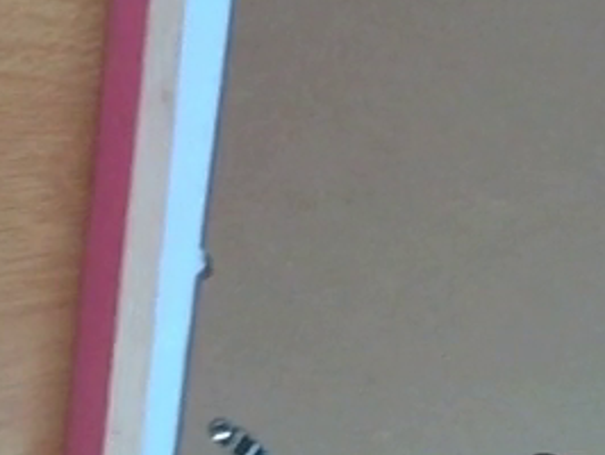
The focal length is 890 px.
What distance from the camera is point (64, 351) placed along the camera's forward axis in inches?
10.13

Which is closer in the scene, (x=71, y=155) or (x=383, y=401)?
(x=71, y=155)

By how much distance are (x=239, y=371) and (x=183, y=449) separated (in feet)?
0.100

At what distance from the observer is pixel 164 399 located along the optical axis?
27.1 cm

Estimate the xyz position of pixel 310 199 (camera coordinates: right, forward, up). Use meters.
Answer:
(0.002, 0.303, 0.010)

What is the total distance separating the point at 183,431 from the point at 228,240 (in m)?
0.061

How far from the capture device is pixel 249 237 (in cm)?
28.9

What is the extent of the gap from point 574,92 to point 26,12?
8.80 inches

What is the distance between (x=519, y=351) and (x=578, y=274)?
42mm

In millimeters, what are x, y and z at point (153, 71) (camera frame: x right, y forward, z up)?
(-43, 255, 45)

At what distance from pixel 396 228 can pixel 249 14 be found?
94 mm

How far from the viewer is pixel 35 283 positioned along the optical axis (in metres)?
0.248

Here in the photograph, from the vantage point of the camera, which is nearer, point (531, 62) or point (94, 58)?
point (94, 58)

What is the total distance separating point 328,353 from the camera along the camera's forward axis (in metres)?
0.311

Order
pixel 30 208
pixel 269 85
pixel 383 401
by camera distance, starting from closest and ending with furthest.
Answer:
pixel 30 208, pixel 269 85, pixel 383 401

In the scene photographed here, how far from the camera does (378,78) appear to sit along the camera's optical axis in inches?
12.46

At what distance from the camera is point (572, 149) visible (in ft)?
1.216

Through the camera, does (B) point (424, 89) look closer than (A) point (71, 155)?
No

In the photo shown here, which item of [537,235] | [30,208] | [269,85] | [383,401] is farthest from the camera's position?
[537,235]

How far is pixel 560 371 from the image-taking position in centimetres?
37.7

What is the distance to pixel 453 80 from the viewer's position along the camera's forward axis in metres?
0.335

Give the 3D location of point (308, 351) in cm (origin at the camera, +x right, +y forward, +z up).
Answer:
(0.1, 30.6, -4.2)
